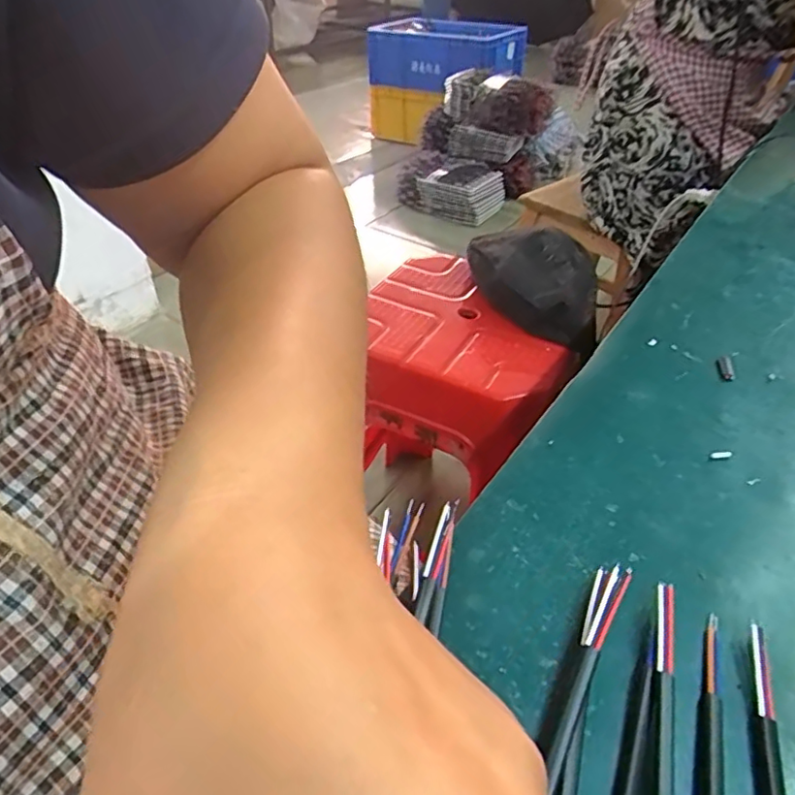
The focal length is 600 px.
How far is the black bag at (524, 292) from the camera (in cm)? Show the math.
Endpoints: (471, 276), (596, 276)
True size: about 16.1 cm
Apparent size = 596 - 471 = 125 px
Distance from the camera = focal length * true size / apparent size = 600 * 16.1 / 125 = 77.3 cm
